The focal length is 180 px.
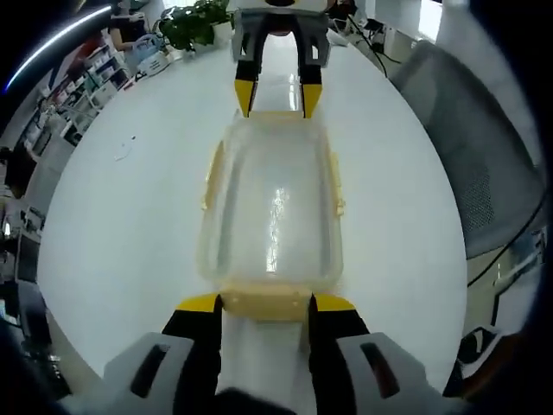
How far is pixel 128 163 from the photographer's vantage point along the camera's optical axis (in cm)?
26.0

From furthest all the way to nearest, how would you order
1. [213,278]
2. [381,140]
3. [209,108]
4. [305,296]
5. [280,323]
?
[209,108], [381,140], [213,278], [280,323], [305,296]

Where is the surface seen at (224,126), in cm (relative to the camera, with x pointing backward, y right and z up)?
(-25.6, -7.6, 12.7)

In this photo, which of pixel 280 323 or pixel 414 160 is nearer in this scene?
pixel 280 323

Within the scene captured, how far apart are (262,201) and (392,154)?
7.59 inches

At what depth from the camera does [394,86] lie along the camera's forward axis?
0.961ft

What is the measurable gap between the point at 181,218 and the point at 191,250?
0.043 metres

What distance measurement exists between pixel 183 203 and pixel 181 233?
39mm

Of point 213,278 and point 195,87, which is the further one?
point 195,87

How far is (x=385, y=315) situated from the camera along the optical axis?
0.439 feet

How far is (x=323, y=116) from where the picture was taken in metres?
0.246

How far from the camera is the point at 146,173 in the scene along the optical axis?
24.0cm

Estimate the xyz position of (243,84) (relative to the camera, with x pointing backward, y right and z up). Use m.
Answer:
(-0.158, -0.031, 0.130)

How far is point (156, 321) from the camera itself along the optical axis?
0.494 feet

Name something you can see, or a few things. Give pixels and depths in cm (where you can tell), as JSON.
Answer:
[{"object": "potted plant", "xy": [194, 22]}, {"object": "white round table", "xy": [112, 216]}, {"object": "grey chair", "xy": [484, 147]}, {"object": "yellow end latch", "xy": [263, 296], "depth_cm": 10.8}, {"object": "clear plastic container", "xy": [272, 207]}]

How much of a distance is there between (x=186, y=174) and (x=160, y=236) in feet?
0.294

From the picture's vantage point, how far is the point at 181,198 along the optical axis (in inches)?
8.30

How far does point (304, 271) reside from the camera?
0.530 feet
